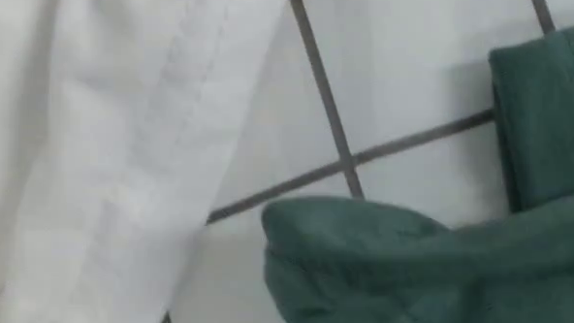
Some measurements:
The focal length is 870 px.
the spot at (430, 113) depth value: 18.1cm
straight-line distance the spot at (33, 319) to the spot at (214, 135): 5.2cm
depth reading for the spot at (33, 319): 18.1cm
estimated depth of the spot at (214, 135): 17.3cm
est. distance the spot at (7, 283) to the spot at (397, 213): 7.8cm
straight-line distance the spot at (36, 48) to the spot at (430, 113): 7.6cm
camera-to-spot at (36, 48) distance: 17.1cm
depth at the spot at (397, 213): 17.7cm
